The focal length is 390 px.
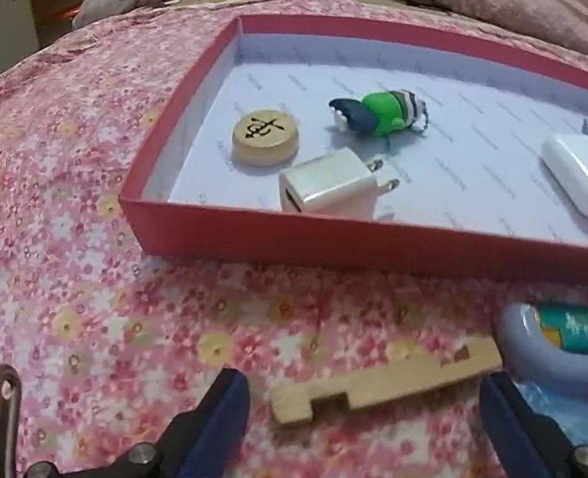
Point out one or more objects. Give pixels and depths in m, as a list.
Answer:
- notched wooden stick [388, 389]: 0.107 m
- red tray [416, 247]: 0.122 m
- green tube [580, 342]: 0.110 m
- white charger [331, 189]: 0.131 m
- green toy [385, 112]: 0.172 m
- white case [583, 173]: 0.150 m

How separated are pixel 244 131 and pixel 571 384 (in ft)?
0.551

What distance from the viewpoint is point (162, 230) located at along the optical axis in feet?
0.429

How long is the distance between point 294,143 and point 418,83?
10.8 cm

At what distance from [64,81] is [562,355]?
383mm

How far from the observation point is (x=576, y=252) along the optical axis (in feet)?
0.360

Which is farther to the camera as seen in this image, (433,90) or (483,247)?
(433,90)

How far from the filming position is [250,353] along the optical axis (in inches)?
4.92

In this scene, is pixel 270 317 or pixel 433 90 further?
pixel 433 90

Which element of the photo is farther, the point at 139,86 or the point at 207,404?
the point at 139,86

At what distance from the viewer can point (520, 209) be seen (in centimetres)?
15.8

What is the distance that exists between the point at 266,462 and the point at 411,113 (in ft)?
0.528

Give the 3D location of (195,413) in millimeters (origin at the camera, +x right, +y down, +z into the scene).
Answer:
(-26, 43, 89)

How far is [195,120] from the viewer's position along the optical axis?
0.617 feet

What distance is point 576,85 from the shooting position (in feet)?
0.698

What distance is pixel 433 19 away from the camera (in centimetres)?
38.4

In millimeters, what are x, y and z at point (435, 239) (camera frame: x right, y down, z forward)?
(45, 0, 117)

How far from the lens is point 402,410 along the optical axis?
0.111m
